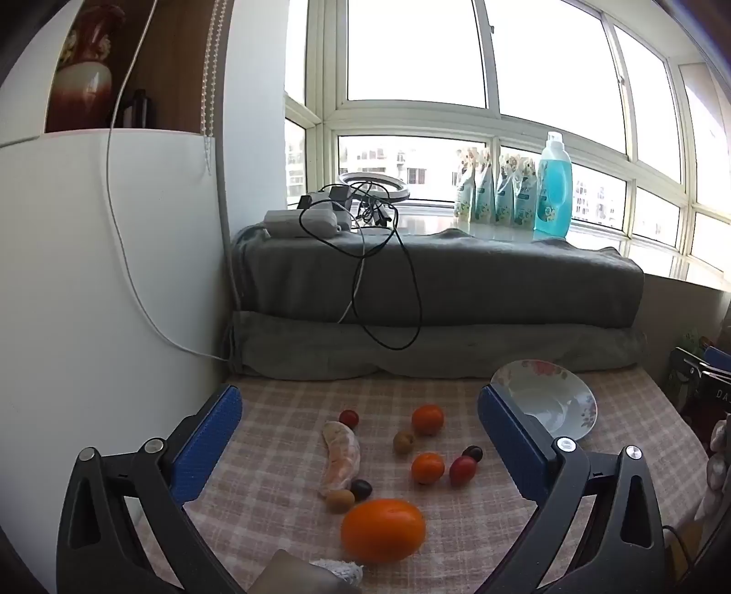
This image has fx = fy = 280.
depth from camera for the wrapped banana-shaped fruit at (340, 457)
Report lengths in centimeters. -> 28.4
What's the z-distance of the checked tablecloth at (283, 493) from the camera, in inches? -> 9.7
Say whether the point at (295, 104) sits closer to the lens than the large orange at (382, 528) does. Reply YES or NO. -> NO.
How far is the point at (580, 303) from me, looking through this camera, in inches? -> 15.8
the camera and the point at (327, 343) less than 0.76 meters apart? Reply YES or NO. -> YES.
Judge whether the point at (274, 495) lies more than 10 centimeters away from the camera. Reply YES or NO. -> YES.
